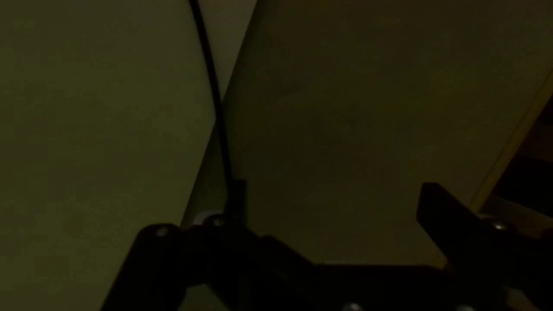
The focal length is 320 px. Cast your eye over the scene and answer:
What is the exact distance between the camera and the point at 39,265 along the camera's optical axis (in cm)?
18.8

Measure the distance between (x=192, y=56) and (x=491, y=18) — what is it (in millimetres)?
152

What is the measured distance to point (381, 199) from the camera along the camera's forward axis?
7.32 inches

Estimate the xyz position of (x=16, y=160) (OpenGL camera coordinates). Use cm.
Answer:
(-14.0, -0.2, -17.0)

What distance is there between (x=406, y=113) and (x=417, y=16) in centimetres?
4.9

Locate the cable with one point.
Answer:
[211,71]

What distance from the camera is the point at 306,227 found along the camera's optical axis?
0.190 m

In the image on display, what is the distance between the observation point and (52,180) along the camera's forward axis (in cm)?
17.4

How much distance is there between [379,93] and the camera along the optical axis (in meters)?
0.168

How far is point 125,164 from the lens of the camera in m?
0.172

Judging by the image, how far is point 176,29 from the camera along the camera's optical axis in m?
0.155

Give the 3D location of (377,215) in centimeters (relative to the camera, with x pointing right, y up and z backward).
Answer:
(5.9, -3.5, -18.9)

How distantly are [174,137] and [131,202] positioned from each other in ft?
0.152

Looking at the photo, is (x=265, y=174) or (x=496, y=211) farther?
(x=496, y=211)

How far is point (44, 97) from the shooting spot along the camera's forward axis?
0.531 ft

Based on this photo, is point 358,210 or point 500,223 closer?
point 500,223

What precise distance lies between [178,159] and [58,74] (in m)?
0.072

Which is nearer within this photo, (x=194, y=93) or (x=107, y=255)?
(x=194, y=93)
